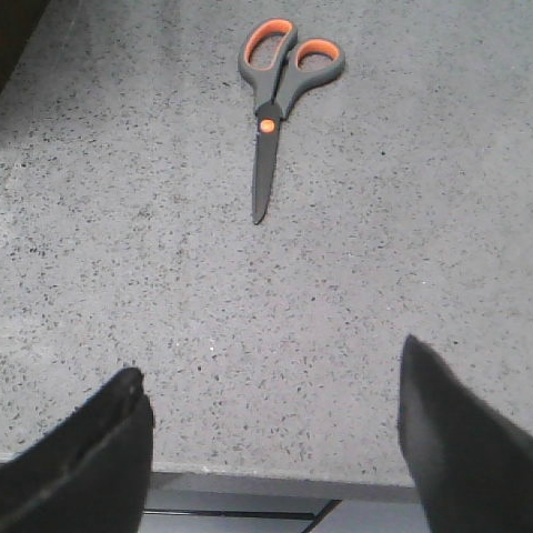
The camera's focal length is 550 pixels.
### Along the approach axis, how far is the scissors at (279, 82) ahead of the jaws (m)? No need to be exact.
0.32

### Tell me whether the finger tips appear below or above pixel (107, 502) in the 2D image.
above

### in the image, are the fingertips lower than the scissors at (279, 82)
yes

